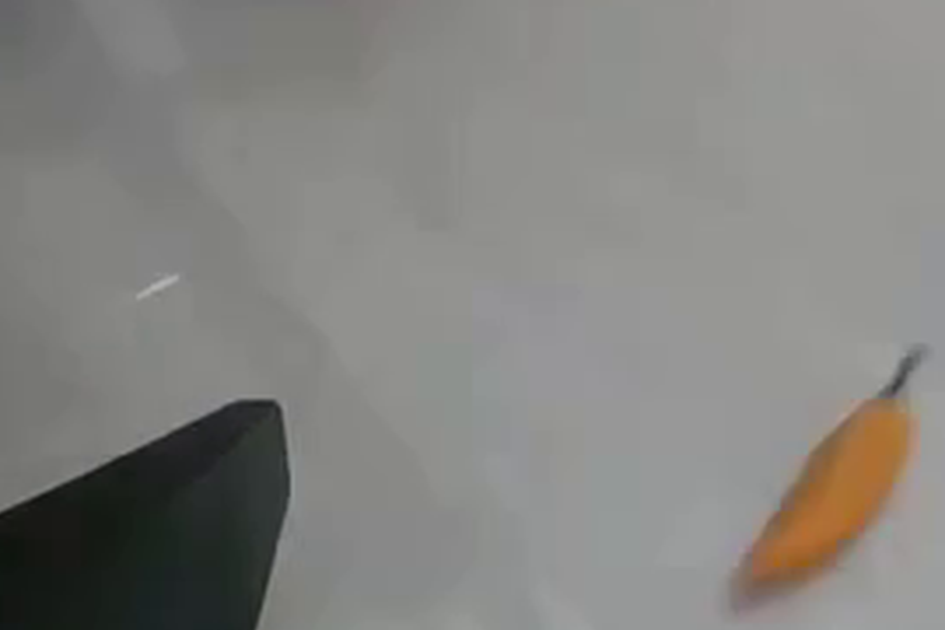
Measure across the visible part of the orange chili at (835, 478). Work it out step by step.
Actual size ≈ 1.8 cm
Endpoints: (806, 459), (881, 509)
Apparent size = √((881 − 806)² + (509 − 459)²) = 90 px
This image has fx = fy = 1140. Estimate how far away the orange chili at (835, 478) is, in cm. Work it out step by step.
Depth = focal length × actual size ÷ apparent size = 1140 × 1.8 ÷ 90 = 22.8 cm
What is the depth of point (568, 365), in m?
0.258
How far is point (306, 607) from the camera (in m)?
0.220
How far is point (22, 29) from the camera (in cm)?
31.8
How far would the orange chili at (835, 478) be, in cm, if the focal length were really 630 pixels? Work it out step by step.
Depth = focal length × actual size ÷ apparent size = 630 × 1.8 ÷ 90 = 12.6 cm
